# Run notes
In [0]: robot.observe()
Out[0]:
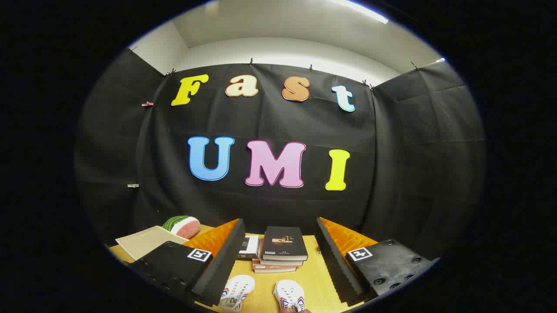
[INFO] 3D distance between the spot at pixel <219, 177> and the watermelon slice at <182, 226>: 445 millimeters
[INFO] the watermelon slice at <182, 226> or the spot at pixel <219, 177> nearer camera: the watermelon slice at <182, 226>
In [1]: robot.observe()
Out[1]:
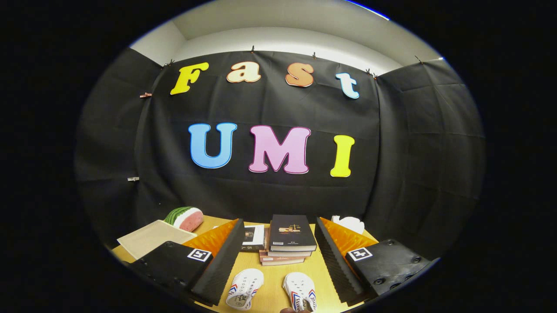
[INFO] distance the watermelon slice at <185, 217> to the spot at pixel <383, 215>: 1303 millimeters
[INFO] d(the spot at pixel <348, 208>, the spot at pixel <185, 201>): 1198 millimeters
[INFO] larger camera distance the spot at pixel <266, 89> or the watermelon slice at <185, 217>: the spot at pixel <266, 89>
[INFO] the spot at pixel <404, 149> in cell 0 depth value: 771 millimeters
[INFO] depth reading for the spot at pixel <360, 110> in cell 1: 909 millimeters
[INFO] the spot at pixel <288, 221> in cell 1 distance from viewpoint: 594 millimeters
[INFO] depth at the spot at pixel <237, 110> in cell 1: 826 millimeters
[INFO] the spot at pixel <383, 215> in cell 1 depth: 837 millimeters
